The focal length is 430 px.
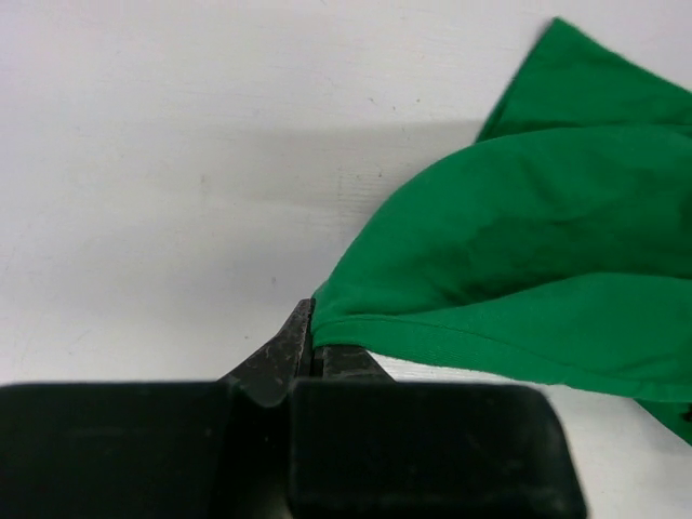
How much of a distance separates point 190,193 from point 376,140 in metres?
0.16

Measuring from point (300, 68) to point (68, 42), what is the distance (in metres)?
0.19

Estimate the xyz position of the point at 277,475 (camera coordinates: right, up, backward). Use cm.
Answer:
(-0.9, -3.1, -6.2)

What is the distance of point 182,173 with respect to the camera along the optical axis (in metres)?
0.34

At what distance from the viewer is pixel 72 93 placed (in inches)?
13.31

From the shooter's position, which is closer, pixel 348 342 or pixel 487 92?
pixel 348 342

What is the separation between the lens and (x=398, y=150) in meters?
0.34

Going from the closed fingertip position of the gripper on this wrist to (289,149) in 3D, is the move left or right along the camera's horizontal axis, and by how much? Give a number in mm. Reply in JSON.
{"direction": "left", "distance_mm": 34}

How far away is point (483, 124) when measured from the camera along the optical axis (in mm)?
342

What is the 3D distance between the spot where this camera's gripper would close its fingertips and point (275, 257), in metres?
0.20

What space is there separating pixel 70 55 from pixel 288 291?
10.14 inches

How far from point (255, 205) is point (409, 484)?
327 millimetres

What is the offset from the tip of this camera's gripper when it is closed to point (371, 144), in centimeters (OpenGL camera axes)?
(3.2, 11.3, -19.2)

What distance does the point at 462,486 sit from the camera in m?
0.03

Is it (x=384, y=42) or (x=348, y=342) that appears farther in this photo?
(x=384, y=42)

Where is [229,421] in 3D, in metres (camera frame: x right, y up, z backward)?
(-0.011, -0.016, -0.042)

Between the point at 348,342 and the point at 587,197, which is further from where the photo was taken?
the point at 587,197

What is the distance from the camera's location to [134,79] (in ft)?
1.11

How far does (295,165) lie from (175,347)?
0.18 meters

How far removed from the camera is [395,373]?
34.8 cm

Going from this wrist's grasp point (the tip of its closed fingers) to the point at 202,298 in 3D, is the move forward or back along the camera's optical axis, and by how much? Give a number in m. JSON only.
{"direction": "forward", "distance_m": 0.196}

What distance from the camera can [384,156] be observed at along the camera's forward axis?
342 mm

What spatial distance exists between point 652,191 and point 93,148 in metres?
0.45

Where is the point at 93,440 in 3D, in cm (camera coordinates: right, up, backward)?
(-1.8, -1.3, -3.2)

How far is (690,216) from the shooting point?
328 mm
